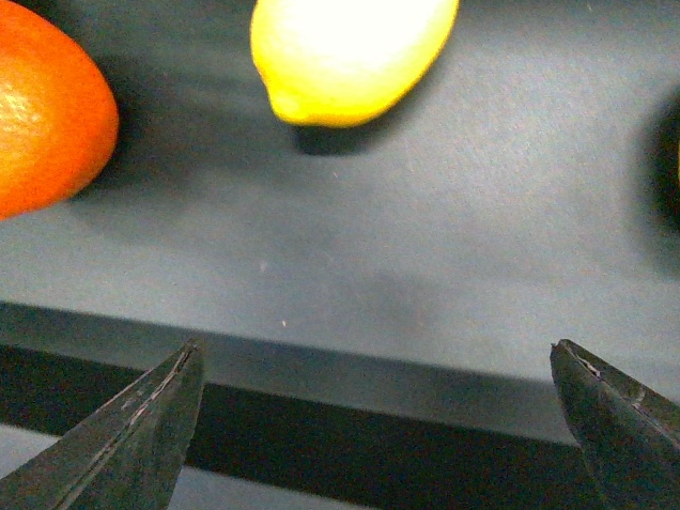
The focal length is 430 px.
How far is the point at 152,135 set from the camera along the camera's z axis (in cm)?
22.1

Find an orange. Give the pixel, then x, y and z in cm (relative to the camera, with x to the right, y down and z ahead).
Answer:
[45, 105], at (-11.0, -5.6, 15.9)

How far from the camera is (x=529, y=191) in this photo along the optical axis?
7.41 inches

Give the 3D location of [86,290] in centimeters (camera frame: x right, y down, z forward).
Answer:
(-14.0, 2.0, 23.4)

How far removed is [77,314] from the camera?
0.236 meters

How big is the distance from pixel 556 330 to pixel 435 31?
135 mm

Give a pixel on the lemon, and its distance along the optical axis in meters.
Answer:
(352, 51), 0.143 meters

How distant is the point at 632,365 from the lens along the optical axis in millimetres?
184

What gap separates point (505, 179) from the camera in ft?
0.623

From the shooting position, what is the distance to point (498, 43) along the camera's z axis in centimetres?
18.8

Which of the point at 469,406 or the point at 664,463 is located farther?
the point at 469,406

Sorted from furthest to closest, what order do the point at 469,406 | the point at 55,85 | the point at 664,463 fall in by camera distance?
1. the point at 469,406
2. the point at 55,85
3. the point at 664,463

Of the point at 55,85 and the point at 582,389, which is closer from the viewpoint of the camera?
the point at 582,389

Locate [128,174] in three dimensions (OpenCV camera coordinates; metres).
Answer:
(-0.112, -0.043, 0.225)

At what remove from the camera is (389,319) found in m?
0.203

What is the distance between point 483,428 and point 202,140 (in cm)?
19.7

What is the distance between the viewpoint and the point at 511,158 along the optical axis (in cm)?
18.9

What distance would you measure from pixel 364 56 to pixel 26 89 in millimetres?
122

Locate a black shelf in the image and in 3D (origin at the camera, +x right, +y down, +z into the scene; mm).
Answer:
(447, 255), at (50, 0, 196)
